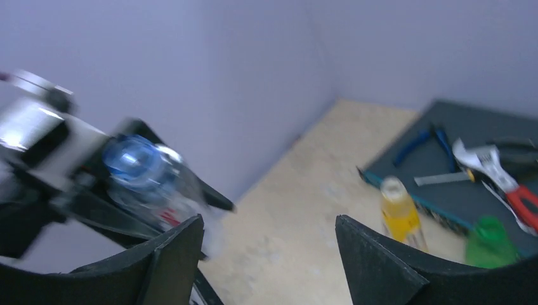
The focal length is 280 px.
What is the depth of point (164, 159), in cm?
18.8
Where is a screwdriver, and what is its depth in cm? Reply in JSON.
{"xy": [467, 175], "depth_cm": 50.9}
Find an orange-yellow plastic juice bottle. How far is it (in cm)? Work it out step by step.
Position in the image: (402, 228)
Edge pixels: (383, 221), (417, 211)
Size in pixels = sqrt((417 - 383)^2 + (221 - 211)^2) = 35 px
Physical size: about 4.9 cm
Distance = focal length * physical size / size in pixels = 280 * 4.9 / 35 = 39.2 cm
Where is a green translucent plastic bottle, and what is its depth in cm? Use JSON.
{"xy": [490, 251], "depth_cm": 35.4}
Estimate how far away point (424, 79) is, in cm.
69.0
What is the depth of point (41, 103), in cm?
19.9
